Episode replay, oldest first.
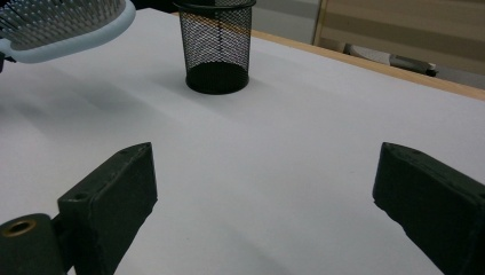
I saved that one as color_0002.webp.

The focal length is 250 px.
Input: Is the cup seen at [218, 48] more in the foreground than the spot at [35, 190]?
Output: no
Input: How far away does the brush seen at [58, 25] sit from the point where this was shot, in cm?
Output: 21.6
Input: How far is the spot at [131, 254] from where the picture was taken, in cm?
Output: 14.9
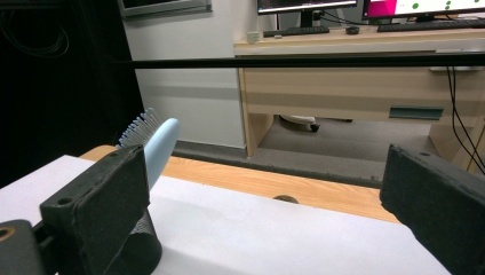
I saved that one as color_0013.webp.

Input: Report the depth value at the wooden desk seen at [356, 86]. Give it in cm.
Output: 125.2
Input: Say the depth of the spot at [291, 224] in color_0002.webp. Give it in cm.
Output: 16.9
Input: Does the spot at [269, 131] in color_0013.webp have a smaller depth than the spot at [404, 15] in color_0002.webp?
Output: no
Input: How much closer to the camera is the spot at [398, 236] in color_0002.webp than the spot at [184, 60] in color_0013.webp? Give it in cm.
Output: 102.2
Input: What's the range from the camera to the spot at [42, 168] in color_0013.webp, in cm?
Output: 56.6
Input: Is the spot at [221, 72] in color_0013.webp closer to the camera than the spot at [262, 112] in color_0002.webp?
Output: no
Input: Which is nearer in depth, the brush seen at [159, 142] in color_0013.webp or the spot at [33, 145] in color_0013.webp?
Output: brush seen at [159, 142] in color_0013.webp
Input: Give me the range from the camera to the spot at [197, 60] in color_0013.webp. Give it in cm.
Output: 115.5
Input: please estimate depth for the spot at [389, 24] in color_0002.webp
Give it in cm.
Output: 119.2
